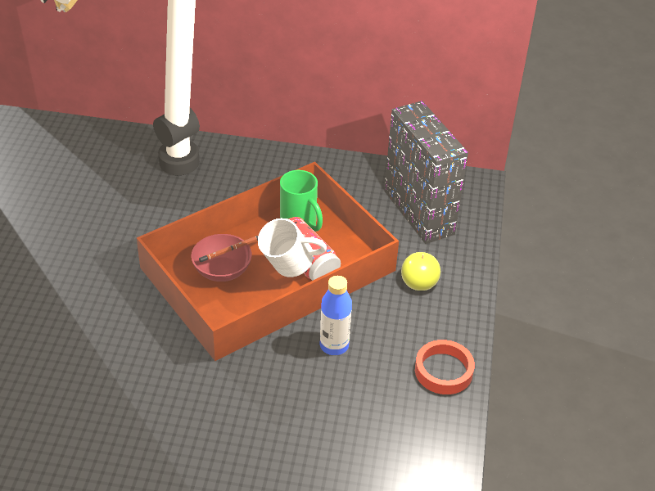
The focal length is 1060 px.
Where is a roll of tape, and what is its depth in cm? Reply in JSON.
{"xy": [442, 384], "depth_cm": 171.5}
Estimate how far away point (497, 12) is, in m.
2.103
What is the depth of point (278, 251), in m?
1.876
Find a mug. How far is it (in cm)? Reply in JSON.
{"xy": [300, 198], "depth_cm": 191.5}
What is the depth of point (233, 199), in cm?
194.3
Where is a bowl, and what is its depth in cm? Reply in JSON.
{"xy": [223, 262], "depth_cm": 191.9}
